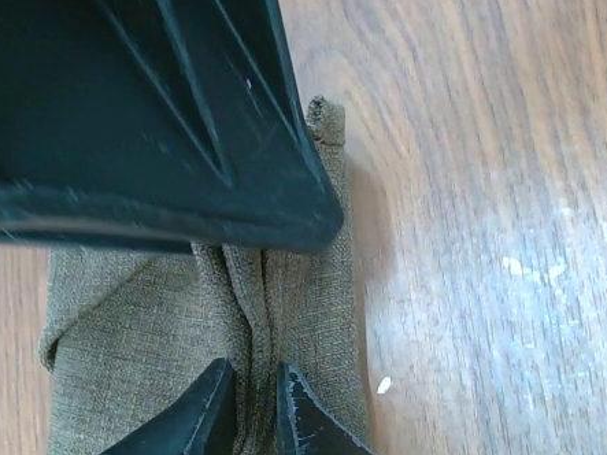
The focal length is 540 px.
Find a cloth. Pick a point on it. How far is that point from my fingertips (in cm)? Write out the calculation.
Where the fingertips would meet: at (255, 375), depth ≈ 14.8 cm
Cloth: at (137, 322), depth ≈ 17.5 cm
Ahead = object depth − fingertip depth = 17.5 − 14.8 = 2.7 cm
Right of the fingertips ≈ -4.0 cm
Down from the fingertips ≈ -1.3 cm
Distance = √(ahead² + right² + down²) = √(2.7² + (-4.0)² + (-1.3)²) = 5.0 cm
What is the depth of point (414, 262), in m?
0.166
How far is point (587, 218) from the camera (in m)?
0.156
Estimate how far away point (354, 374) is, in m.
0.160
